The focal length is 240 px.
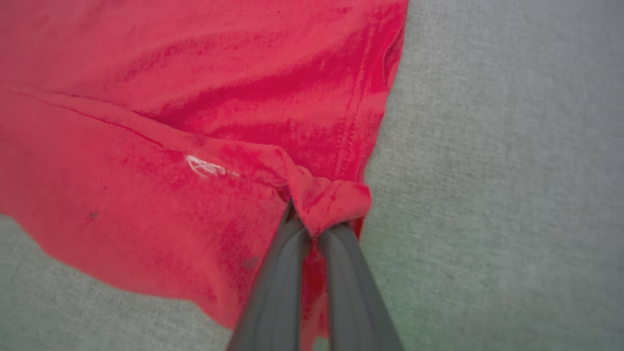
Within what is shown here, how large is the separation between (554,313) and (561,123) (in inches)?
3.82

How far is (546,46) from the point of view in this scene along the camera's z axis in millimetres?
142

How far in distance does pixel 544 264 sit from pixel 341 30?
153 mm

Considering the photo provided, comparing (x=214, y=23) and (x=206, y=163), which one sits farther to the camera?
(x=214, y=23)

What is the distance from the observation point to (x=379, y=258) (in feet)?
0.34

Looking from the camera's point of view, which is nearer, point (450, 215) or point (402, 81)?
point (450, 215)

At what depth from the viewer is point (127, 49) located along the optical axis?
0.442ft

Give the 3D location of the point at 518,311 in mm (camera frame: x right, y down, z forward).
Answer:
(91, 60, 99)

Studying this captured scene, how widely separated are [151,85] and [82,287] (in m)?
0.10

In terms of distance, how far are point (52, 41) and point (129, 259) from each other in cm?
15.3

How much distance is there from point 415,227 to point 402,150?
37 millimetres

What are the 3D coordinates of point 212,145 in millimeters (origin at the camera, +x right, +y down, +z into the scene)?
(-47, -14, 115)

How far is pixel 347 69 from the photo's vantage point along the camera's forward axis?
0.425ft

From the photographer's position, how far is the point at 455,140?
12.0 cm

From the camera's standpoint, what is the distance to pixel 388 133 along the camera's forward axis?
0.12 m

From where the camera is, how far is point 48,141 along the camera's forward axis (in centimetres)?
12.0

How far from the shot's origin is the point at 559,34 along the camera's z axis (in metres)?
0.15

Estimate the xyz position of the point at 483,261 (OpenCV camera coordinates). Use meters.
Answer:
(0.077, 0.039, 0.105)

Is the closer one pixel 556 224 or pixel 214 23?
pixel 556 224

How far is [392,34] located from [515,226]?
11.8 centimetres

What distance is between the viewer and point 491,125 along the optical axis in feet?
0.40
